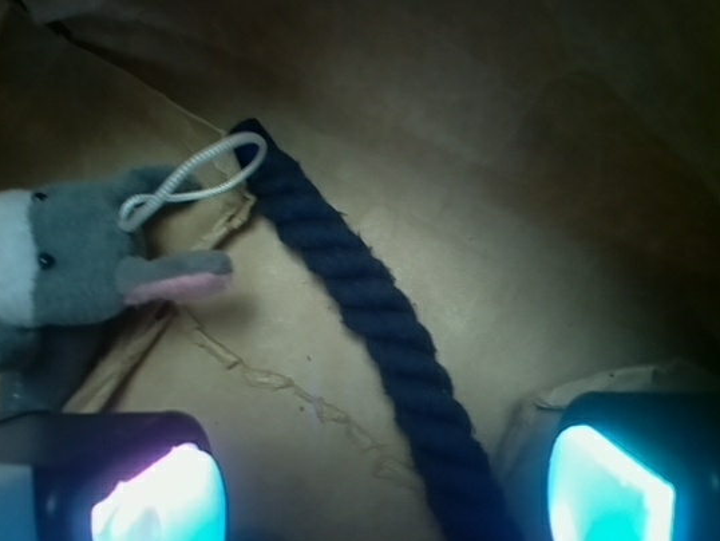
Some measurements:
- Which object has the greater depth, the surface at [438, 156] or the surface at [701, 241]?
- the surface at [438, 156]
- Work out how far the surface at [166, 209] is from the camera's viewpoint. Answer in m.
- about 0.130 m
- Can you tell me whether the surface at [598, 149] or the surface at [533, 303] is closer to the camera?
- the surface at [598, 149]
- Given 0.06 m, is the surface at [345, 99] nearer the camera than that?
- no
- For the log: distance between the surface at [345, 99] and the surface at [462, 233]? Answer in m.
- about 0.051 m
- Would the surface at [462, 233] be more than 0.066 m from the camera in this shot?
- yes
